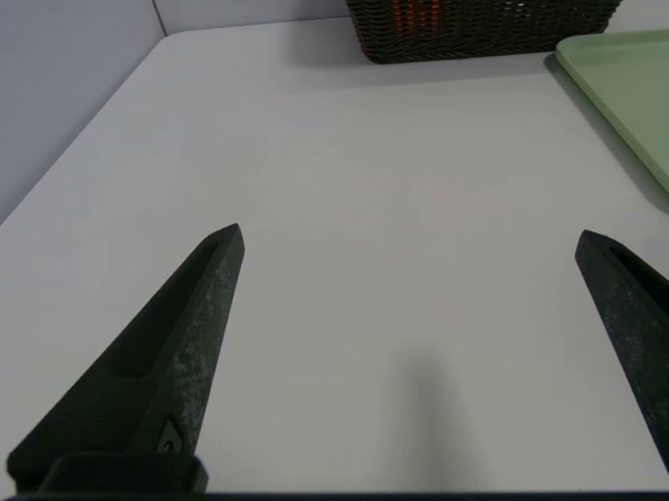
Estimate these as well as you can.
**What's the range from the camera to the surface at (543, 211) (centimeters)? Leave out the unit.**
25

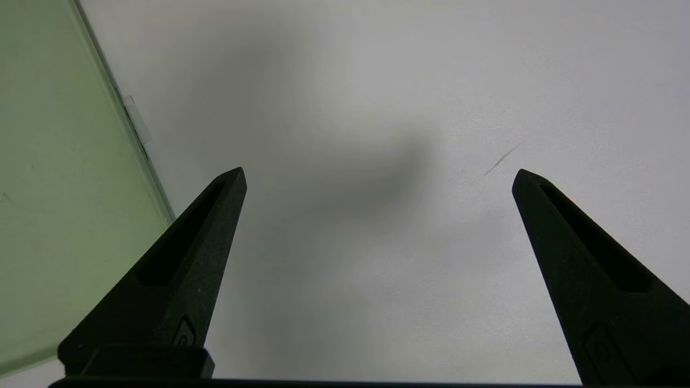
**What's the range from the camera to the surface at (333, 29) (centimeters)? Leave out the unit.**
20

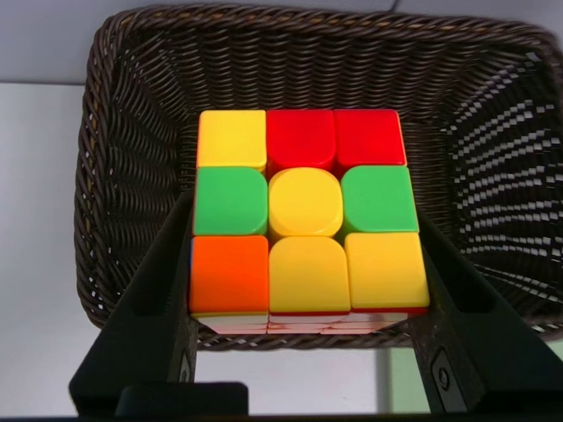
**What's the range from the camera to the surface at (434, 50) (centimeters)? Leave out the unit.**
25

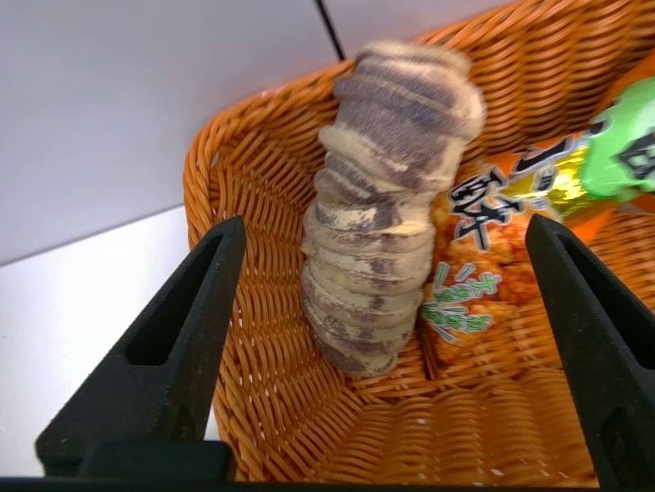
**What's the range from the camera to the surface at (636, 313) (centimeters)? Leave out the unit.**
8

